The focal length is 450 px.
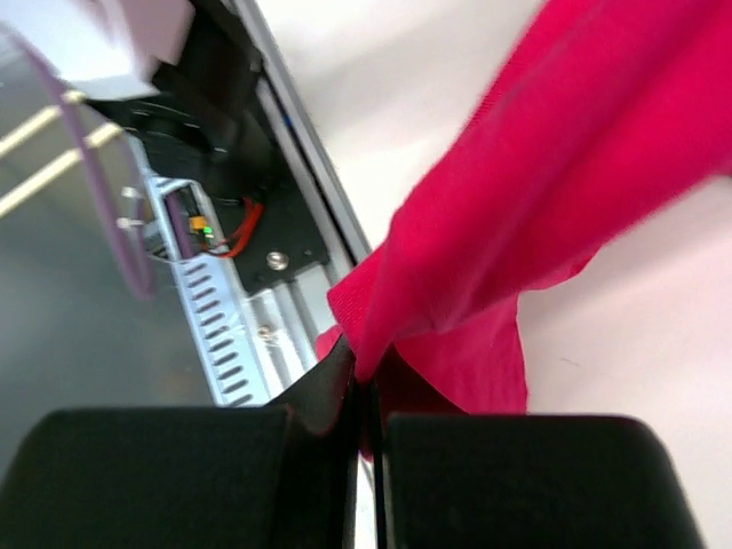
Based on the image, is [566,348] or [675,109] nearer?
[675,109]

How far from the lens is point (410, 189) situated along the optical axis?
1.101ft

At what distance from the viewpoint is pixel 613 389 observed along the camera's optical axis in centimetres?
27.4

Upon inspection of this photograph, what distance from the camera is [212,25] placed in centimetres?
23.1

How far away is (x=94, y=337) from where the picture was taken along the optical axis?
1.161ft

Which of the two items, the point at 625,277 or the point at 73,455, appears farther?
the point at 625,277

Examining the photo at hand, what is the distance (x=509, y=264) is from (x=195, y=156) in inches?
7.76

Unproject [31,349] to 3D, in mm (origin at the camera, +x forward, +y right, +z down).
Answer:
(361, -277, 58)

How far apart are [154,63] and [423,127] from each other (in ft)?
0.66

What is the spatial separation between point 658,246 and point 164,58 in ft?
1.01

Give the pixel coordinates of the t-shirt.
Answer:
[549,206]

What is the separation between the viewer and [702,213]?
29.1 centimetres

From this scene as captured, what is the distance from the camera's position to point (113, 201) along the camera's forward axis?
38.1cm

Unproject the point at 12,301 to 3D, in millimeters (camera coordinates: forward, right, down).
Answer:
(375, -304, 20)

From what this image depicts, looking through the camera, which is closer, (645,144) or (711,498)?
(645,144)

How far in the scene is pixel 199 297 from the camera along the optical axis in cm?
34.4

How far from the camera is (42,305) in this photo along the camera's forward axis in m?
0.37

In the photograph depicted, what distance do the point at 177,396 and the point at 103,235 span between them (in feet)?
0.51
